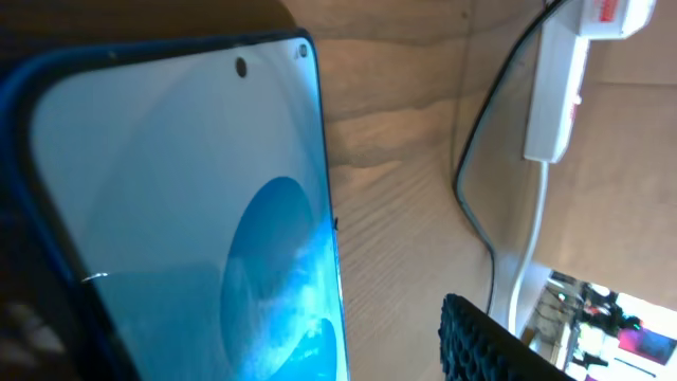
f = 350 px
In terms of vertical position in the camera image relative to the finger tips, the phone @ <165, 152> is further up.
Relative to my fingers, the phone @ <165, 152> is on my left.
